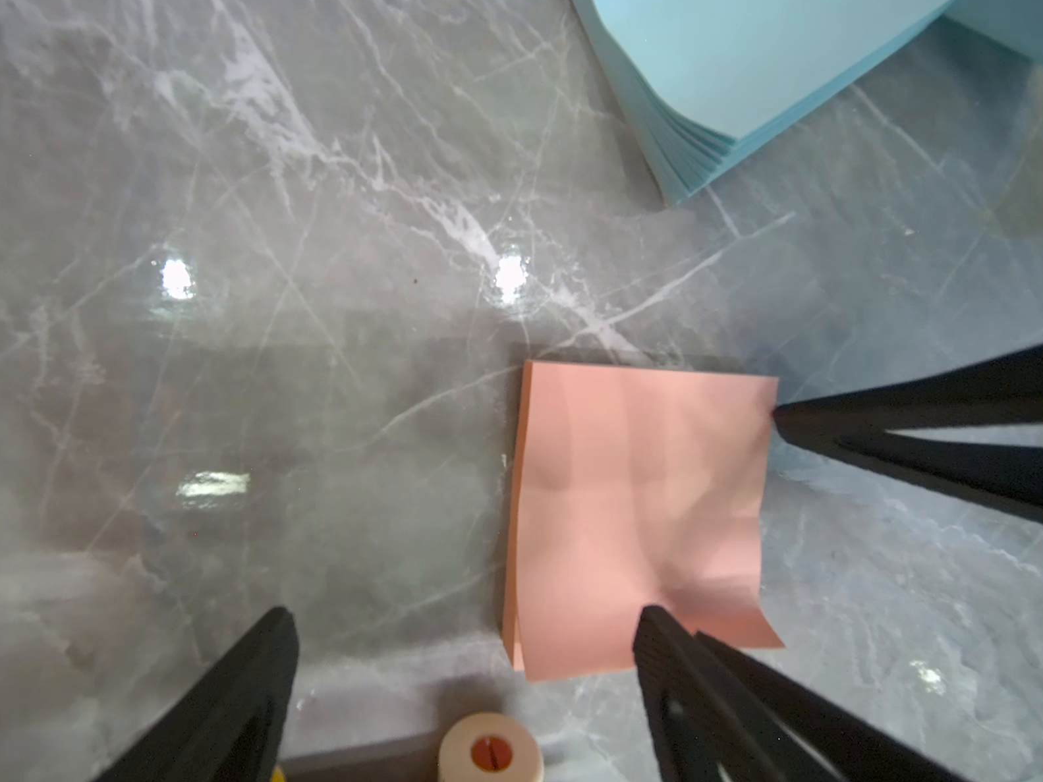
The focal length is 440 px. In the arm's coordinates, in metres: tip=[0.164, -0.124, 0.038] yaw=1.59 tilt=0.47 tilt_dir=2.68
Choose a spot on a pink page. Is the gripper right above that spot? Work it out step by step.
Pink page: pixel (643, 448)
Where the gripper would land: (446, 570)
Error right in the picture ≈ 0.055 m
Error up in the picture ≈ 0.030 m
Picture right, in the arm's axes = (cos(yaw), sin(yaw)) = (cos(1.59), sin(1.59)) = (-0.019, 1.000)
Picture up, in the arm's axes = (-sin(yaw), cos(yaw)) = (-1.000, -0.019)
Move = error right × picture right + error up × picture up = 0.055 × (-0.019, 1.000) + 0.030 × (-1.000, -0.019) = (-0.031, 0.054) m
New position = tip + move = (0.164, -0.124) + (-0.031, 0.054) = (0.133, -0.070) m
Distance to move = √((-0.031)² + 0.054²) = 0.062 m
Lined up (within 0.02 m)? 0.062 ≥ 0.02, so no
